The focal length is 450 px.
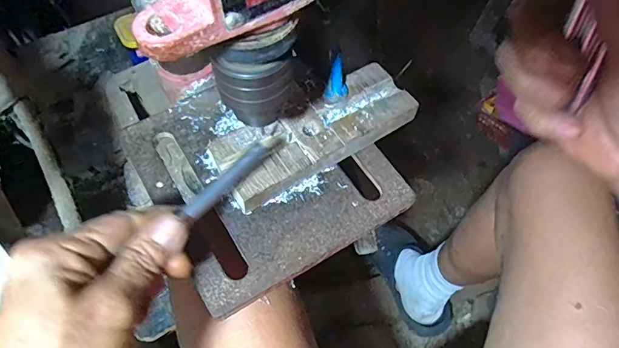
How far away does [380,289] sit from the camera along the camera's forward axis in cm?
90.2

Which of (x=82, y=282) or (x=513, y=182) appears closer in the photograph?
(x=82, y=282)

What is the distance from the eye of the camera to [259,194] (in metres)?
0.290

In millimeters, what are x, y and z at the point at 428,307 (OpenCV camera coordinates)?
(211, 238, 792)

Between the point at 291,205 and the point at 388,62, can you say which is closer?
the point at 291,205

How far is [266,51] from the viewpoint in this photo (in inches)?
7.60

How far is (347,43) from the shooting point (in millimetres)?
1327

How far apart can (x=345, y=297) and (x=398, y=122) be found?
1.968 ft

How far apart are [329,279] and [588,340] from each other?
50.3cm

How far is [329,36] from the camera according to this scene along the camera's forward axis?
1.341 m

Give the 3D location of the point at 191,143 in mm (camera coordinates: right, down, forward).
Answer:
(-87, -23, 327)

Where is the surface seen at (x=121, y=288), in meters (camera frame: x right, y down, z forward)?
(-0.087, 0.053, 0.207)

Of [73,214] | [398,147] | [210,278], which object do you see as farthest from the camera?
[398,147]

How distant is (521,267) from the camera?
47.7 cm

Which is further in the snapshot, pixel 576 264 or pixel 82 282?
pixel 576 264

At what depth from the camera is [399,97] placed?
0.336m

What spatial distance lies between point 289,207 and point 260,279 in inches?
2.10

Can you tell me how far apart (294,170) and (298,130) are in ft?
0.110

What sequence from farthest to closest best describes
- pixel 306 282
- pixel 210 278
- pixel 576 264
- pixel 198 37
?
pixel 306 282 > pixel 576 264 > pixel 210 278 > pixel 198 37

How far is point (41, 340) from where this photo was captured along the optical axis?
17.9 cm

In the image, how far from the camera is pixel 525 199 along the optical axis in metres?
0.479

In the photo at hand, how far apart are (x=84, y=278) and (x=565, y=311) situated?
421 millimetres
